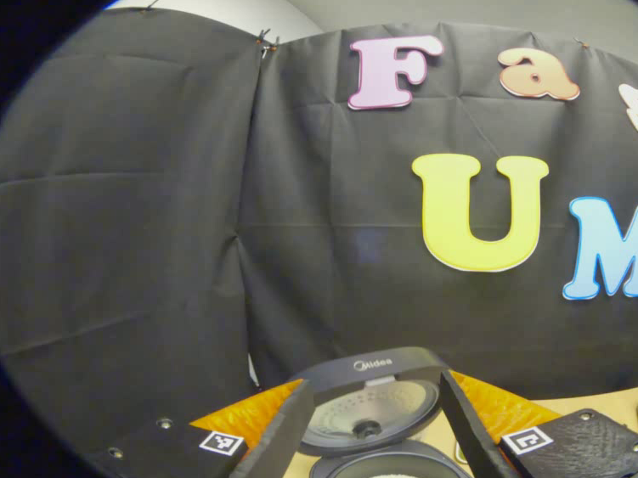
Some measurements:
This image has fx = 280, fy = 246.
> Work out which of point (x=583, y=377) and point (x=420, y=374) is closer to the camera. Answer in JSON.
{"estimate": "point (x=420, y=374)"}
> Work out which of point (x=222, y=325) and point (x=607, y=230) is closer to the camera. Answer in JSON.
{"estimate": "point (x=607, y=230)"}
> Work out which of point (x=360, y=106) and point (x=245, y=438) is closer to the camera. Answer in JSON.
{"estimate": "point (x=245, y=438)"}
> Looking at this photo, what's the depth of point (x=215, y=177)? Answer in cm. Answer in JSON.
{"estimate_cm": 77}
> How far do you reckon point (x=360, y=106) is from point (x=215, y=177)? Answer in cm. Answer in JSON.
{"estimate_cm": 48}
